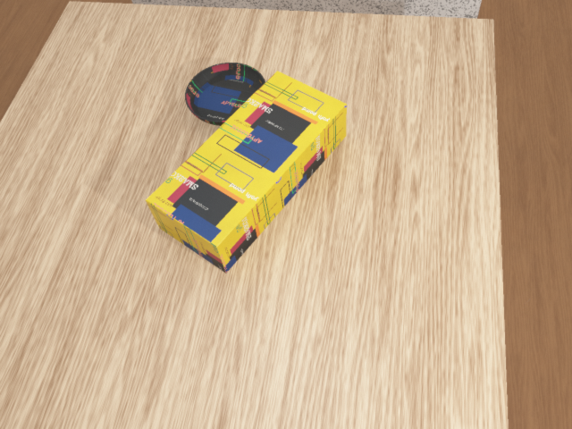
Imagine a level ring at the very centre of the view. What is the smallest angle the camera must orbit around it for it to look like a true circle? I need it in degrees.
33
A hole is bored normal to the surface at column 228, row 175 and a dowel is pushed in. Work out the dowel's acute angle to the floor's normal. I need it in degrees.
0
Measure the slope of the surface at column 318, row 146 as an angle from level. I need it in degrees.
90
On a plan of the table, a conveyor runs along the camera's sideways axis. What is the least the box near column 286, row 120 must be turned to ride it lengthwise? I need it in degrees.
53
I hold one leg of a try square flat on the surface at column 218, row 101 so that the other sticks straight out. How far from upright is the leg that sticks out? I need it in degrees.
0
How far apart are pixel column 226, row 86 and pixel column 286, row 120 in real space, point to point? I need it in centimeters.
15
